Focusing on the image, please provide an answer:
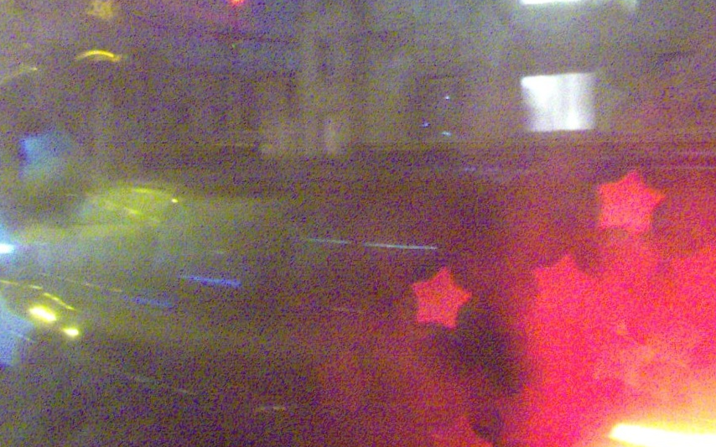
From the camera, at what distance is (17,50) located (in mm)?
55070

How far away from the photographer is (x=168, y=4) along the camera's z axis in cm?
1725

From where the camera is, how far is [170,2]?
17282mm

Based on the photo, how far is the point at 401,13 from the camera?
2193 centimetres

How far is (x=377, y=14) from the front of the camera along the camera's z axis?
22486mm

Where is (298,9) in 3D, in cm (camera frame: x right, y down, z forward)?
(-256, -880, 3489)

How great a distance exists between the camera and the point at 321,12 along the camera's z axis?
32951mm

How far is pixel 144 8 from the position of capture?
16979mm

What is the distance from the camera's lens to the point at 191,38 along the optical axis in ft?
53.9

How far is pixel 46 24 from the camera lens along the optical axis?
16.6m
